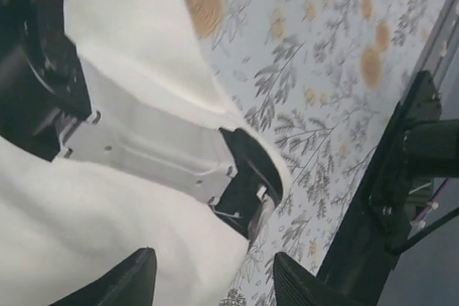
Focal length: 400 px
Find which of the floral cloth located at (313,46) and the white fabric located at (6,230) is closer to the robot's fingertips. The closer one is the white fabric.
